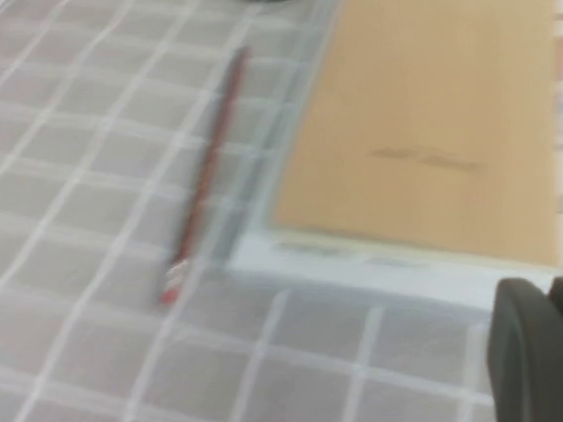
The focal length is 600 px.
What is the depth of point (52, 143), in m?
0.378
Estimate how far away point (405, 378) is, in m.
0.273
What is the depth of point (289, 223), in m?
0.293
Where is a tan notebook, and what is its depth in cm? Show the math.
Location: (427, 138)
Edges: (310, 95), (555, 131)
Apparent span = √((555 - 310)² + (131 - 95)²) = 248 px
Real span ≈ 13.7 cm
Distance from the camera = focal length × real span / apparent span = 600 × 13.7 / 248 = 33.1 cm
